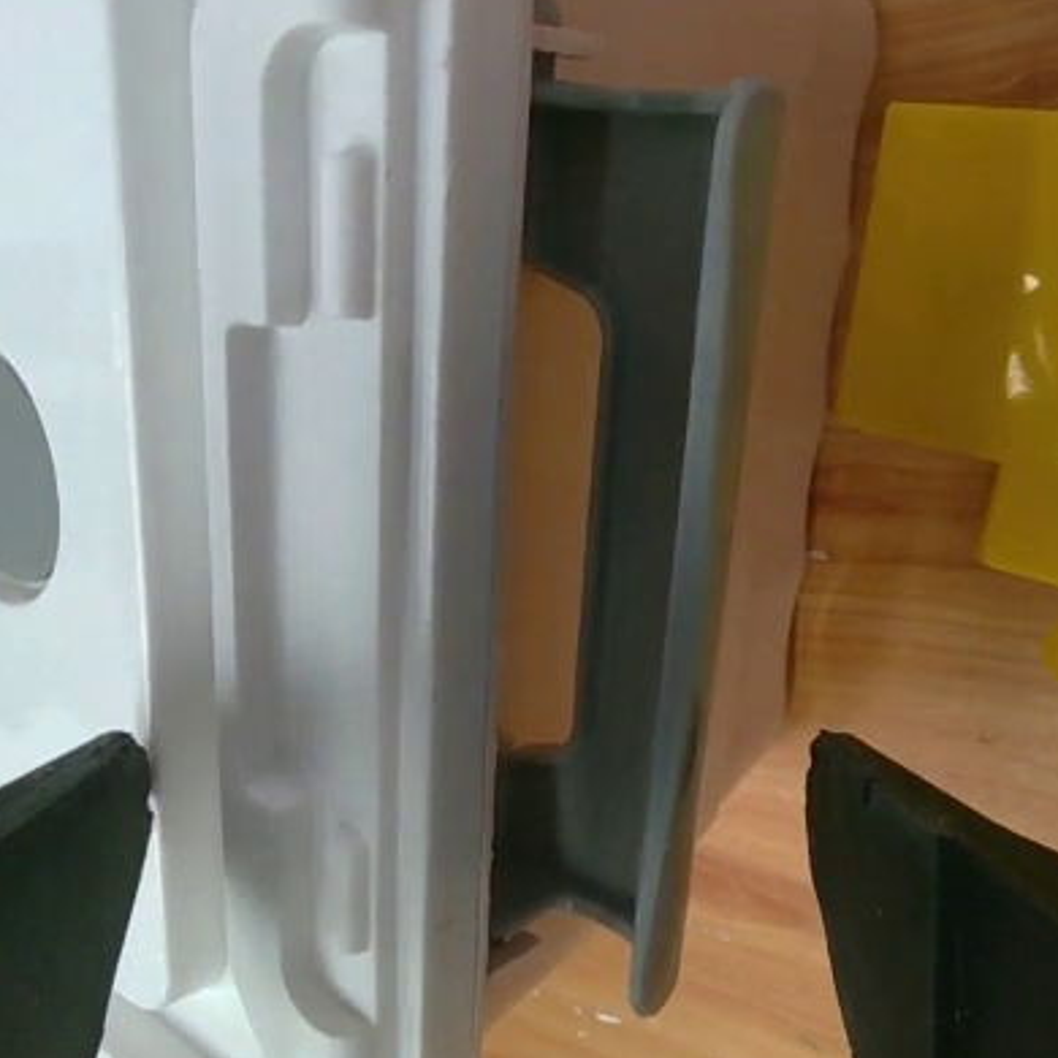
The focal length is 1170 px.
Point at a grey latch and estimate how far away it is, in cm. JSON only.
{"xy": [649, 161], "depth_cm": 12.1}
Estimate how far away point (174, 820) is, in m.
0.15
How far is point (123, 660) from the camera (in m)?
0.15
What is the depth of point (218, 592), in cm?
13.5
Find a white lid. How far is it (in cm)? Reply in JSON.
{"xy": [50, 234], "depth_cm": 13.7}
